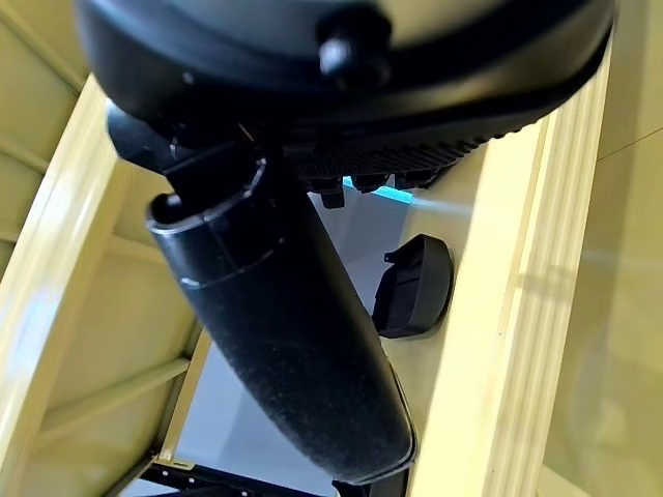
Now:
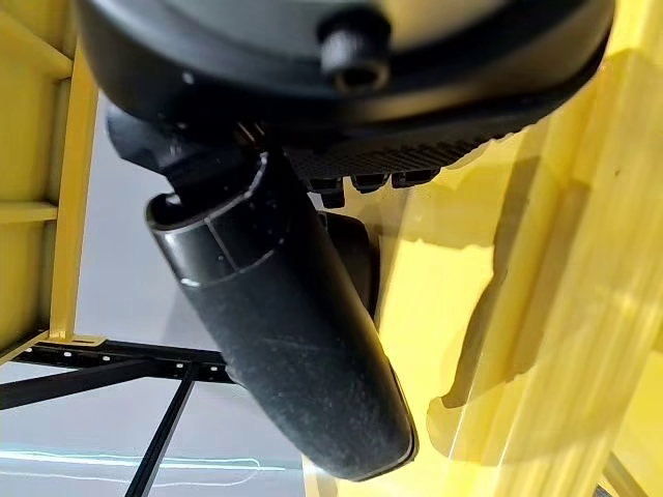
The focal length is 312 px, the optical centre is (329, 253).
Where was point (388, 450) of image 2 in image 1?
on the gripper
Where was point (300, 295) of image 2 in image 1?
on the gripper
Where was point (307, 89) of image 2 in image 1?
on the gripper
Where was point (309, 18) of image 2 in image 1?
on the gripper
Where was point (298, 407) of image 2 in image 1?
on the gripper
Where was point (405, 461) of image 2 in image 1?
on the gripper
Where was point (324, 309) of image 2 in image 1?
on the gripper
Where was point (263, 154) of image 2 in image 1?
on the gripper
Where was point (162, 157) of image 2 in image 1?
on the gripper
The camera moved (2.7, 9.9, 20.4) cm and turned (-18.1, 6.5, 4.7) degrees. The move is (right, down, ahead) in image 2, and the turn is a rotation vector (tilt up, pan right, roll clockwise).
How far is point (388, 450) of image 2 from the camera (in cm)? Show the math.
In image 1: it moves with the camera, so can't triangulate
Depth by eye ≈ 8.2 cm
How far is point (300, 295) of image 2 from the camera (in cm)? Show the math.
In image 1: it moves with the camera, so can't triangulate
Depth by eye ≈ 6.2 cm
